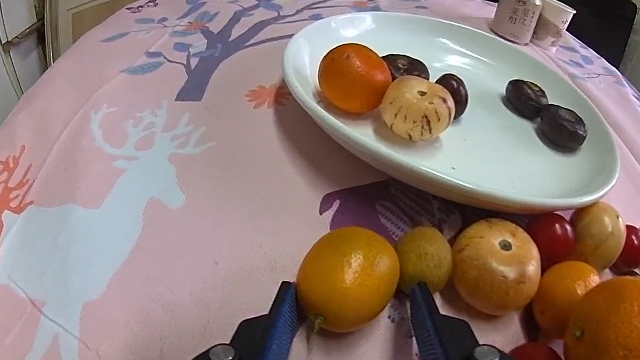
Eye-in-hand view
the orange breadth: 40 mm
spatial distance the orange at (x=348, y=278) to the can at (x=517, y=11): 471 mm
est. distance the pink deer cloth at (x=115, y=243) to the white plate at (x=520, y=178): 230 mm
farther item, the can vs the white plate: The can
